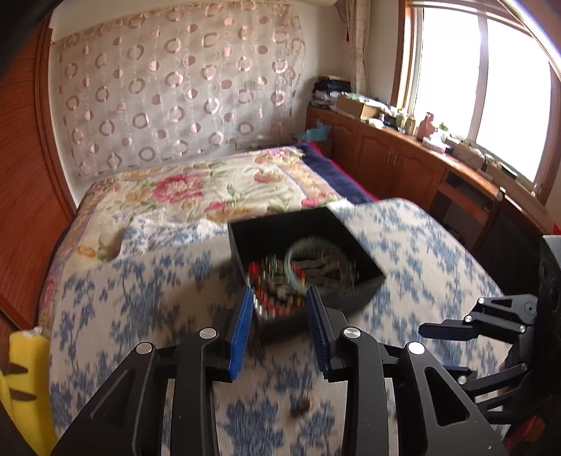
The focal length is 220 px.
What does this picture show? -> A bedroom seen from above a bed with patterned covers, with an open black box of small items on it and robot gripper parts at the edges.
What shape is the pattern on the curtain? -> The curtain has a pattern of rings.
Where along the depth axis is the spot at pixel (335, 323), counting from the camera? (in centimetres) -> 8.4cm.
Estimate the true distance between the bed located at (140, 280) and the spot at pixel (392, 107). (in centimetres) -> Straight line: 203.0cm.
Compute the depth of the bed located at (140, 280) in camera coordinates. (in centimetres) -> 23.0cm.
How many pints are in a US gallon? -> Eight pints
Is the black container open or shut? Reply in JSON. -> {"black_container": "open"}
